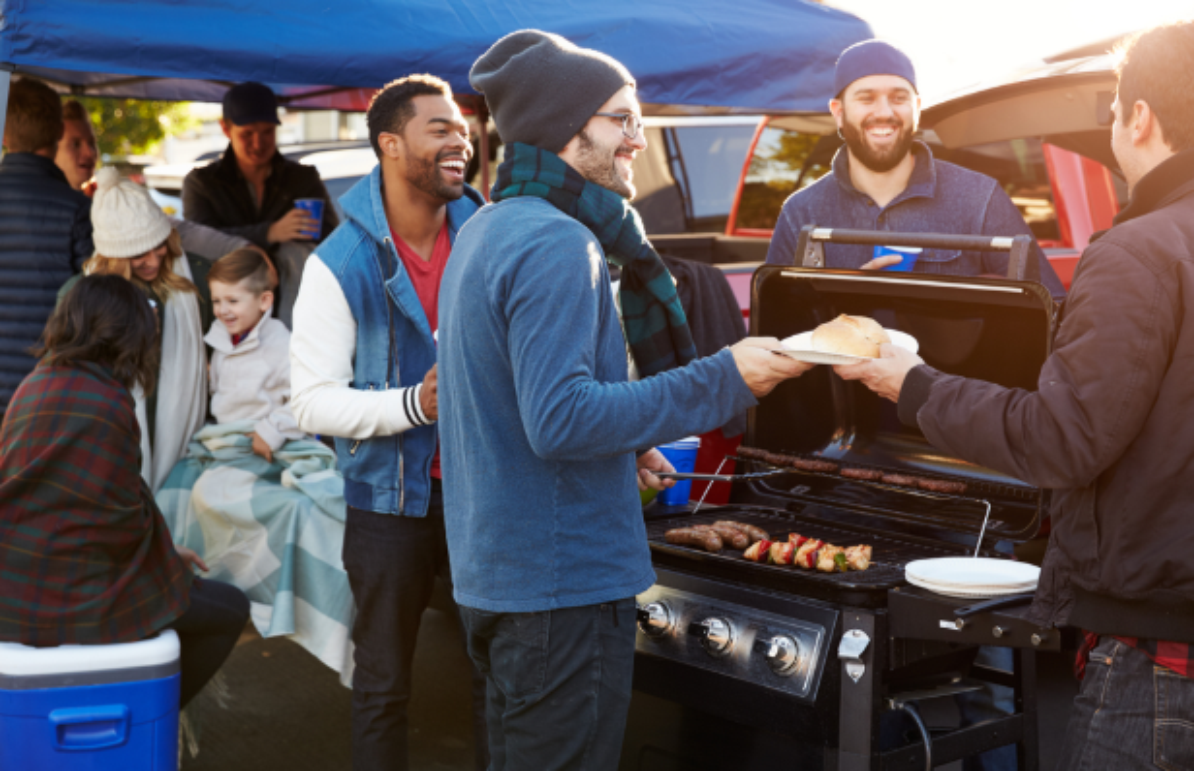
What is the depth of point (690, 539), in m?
2.590
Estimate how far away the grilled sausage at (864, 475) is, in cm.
264.8
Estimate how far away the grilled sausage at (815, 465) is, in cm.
273.8
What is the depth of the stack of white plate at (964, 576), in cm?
217.8
